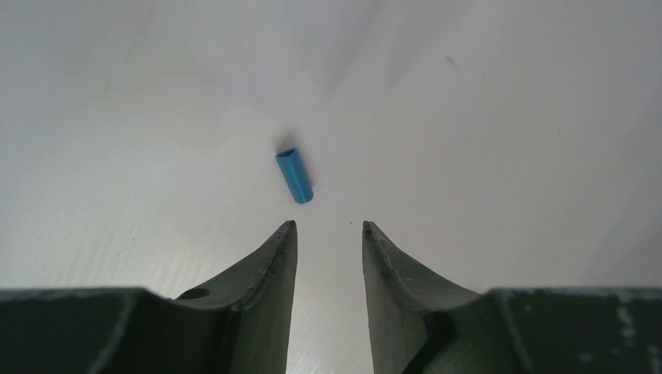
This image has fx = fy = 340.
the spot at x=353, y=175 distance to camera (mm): 202
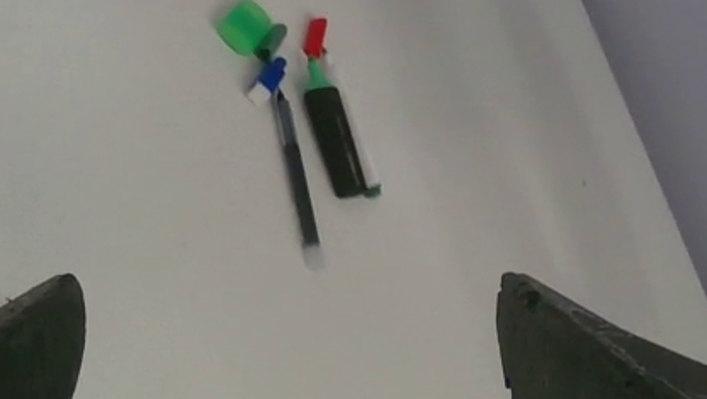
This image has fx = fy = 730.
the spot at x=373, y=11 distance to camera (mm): 571
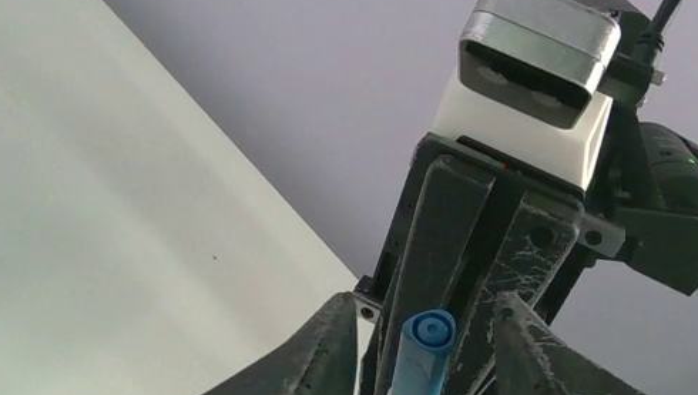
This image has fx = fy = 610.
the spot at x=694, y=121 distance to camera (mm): 606
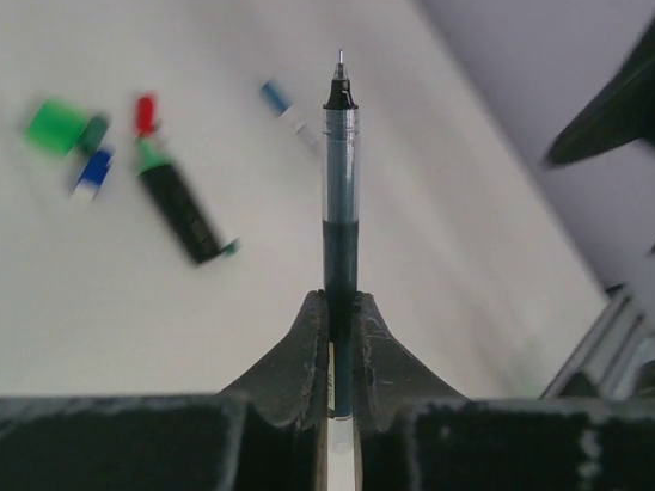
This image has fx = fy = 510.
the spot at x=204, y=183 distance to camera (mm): 383
